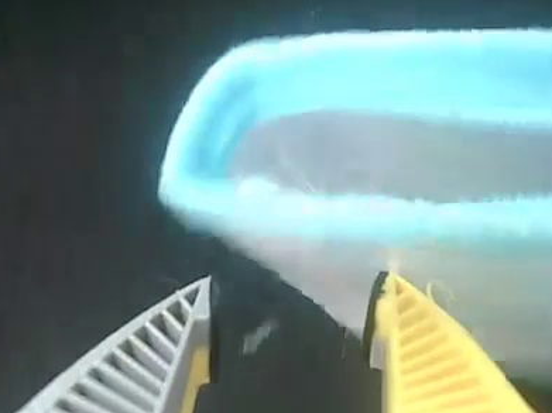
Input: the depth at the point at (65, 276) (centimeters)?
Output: 32.4cm, roughly.
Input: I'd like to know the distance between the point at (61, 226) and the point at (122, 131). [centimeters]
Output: Close to 5.9cm.
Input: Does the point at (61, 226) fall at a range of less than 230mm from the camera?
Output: nope
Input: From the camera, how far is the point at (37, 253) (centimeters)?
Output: Maybe 33.0cm.
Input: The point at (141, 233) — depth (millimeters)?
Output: About 325mm.
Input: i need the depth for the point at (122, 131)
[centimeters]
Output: Maybe 34.4cm.
